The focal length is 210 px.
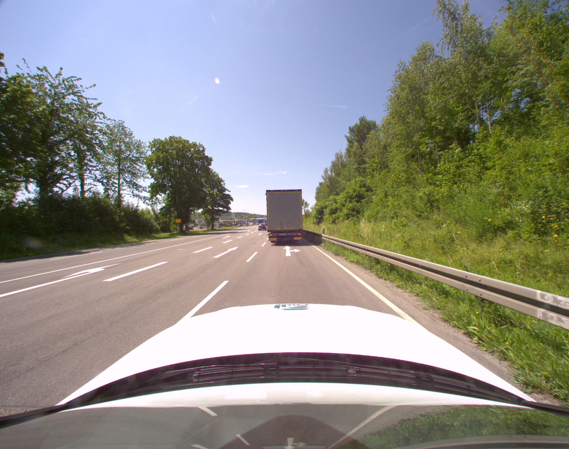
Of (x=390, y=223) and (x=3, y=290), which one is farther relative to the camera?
(x=390, y=223)

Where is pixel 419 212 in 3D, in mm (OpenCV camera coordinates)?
(7546, -610, 12296)

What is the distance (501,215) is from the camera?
6825 mm

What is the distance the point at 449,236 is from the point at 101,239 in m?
30.0

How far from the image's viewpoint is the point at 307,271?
22.0ft

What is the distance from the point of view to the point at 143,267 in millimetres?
7956

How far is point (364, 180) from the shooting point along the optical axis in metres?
24.5

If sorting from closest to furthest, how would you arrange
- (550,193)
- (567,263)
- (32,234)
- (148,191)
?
(567,263), (550,193), (32,234), (148,191)

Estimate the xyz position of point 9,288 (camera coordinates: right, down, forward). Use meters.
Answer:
(-7.19, 1.67, 5.48)

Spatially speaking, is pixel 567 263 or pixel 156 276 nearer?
pixel 567 263

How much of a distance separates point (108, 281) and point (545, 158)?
1400 cm

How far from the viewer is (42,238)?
17.6 metres

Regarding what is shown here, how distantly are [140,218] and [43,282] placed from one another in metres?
31.3

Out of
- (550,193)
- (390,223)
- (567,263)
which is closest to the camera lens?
(567,263)

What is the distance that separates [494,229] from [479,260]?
2144 millimetres

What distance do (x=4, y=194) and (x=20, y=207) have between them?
279 cm

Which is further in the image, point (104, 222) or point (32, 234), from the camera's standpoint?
point (104, 222)

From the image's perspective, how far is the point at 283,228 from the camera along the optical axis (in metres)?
15.2

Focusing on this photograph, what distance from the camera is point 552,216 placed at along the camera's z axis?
5853 millimetres

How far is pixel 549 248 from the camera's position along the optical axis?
466 cm

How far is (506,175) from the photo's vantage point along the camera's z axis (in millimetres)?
8066

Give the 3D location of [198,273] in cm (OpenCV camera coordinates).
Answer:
(-286, 160, 680)

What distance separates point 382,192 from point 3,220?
29.4 meters
